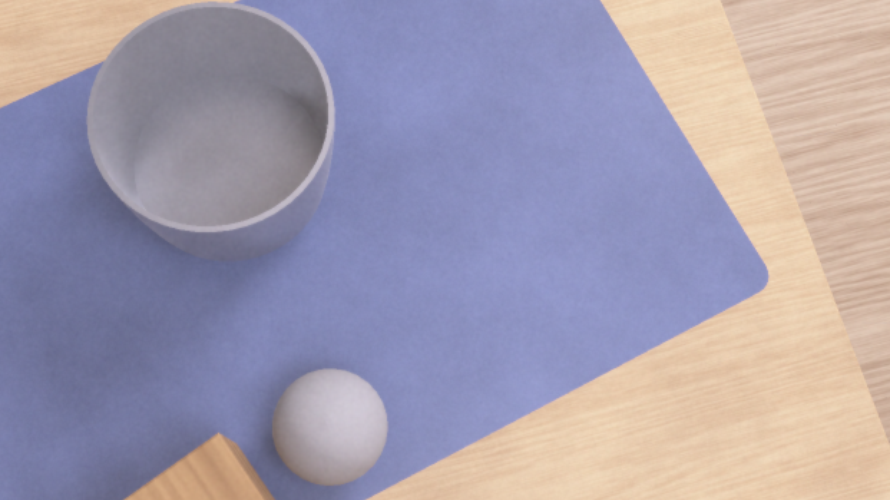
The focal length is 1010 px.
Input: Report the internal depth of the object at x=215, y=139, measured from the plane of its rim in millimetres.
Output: 52
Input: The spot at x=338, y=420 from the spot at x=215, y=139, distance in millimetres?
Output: 134
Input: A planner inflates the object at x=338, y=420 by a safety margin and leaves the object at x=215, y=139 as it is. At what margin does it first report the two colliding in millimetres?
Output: 53
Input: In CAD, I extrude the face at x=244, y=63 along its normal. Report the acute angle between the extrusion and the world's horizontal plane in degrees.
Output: 6
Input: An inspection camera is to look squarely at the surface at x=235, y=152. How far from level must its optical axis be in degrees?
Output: 90
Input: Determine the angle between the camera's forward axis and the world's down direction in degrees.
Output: 16
